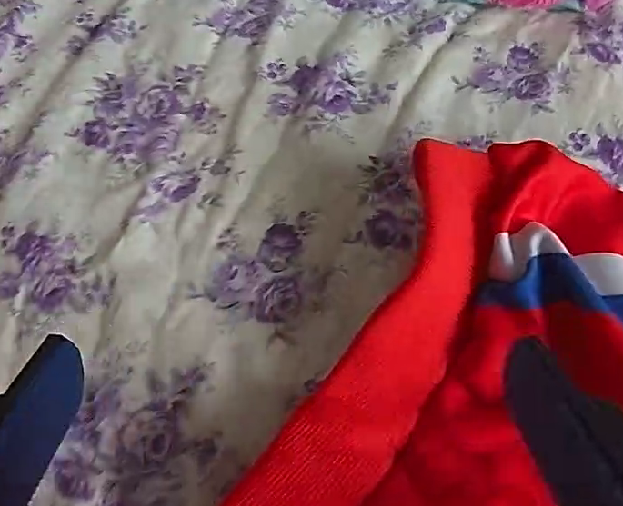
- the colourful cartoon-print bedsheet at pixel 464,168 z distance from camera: Can't see any colourful cartoon-print bedsheet.
